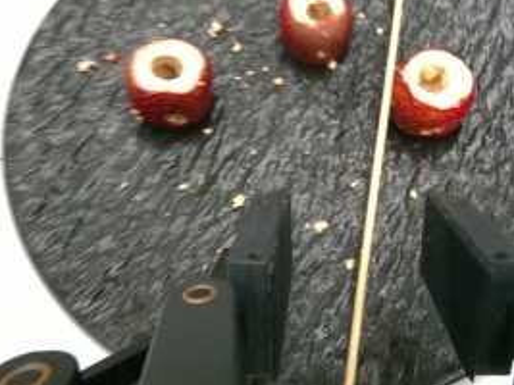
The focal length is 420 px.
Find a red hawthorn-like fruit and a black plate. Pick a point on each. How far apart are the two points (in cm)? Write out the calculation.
Red hawthorn-like fruit: at (434, 81), depth ≈ 14.9 cm
Black plate: at (126, 233), depth ≈ 13.3 cm
Offset across the image ≈ 11.6 cm
Depth offset = 14.9 - 13.3 = 1.6 cm
Distance = sqrt(offset across the image^2 + depth offset^2) = sqrt(11.6^2 + 1.6^2) = 11.7 cm
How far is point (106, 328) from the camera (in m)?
0.117
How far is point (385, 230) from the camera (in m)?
0.143
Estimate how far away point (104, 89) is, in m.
0.153
